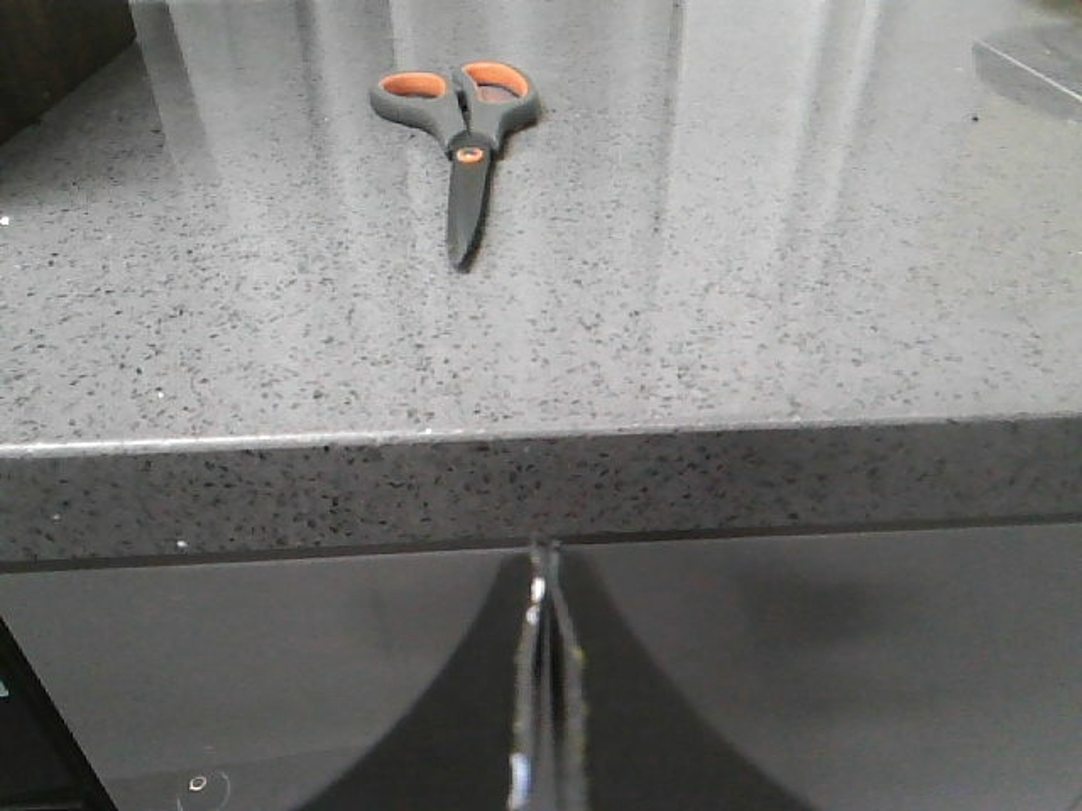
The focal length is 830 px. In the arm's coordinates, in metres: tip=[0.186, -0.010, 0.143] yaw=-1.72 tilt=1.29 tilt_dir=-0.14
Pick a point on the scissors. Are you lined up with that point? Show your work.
Scissors: pixel (467, 110)
Going straight down, the gripper lands at: (562, 761)
Error right in the picture ≈ -0.032 m
Error up in the picture ≈ 0.310 m
Picture right, in the arm's axes = (cos(yaw), sin(yaw)) = (cos(-1.72), sin(-1.72)) = (-0.149, -0.989)
Picture up, in the arm's axes = (-sin(yaw), cos(yaw)) = (0.989, -0.149)
Move = error right × picture right + error up × picture up = -0.032 × (-0.149, -0.989) + 0.310 × (0.989, -0.149) = (0.311, -0.015) m
Goal = tip + move = (0.186, -0.010) + (0.311, -0.015) = (0.497, -0.025) m
Length of the move = √(0.311² + (-0.015)²) = 0.311 m
Lined up (within 0.02 m)? 0.311 ≥ 0.02, so no
